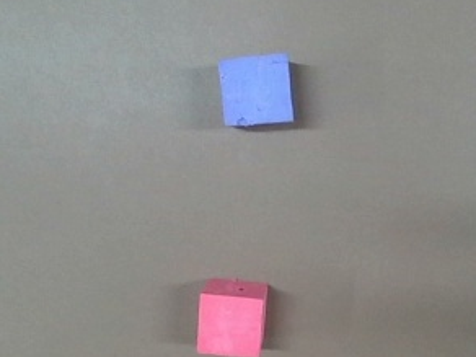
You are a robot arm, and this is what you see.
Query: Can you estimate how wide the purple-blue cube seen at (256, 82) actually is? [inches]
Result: Roughly 2.4 inches.
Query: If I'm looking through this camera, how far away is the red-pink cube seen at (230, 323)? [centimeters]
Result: 59.4 centimeters.
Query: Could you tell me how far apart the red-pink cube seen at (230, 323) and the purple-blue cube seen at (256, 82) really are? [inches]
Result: Somewhere around 8.7 inches.
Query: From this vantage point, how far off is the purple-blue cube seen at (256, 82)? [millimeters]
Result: Its depth is about 554 millimeters.
